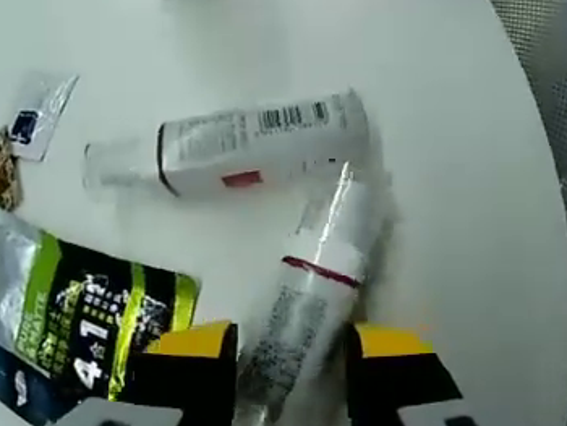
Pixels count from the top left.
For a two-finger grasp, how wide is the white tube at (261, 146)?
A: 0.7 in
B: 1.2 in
B
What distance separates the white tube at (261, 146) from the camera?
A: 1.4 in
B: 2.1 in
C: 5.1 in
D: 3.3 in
C
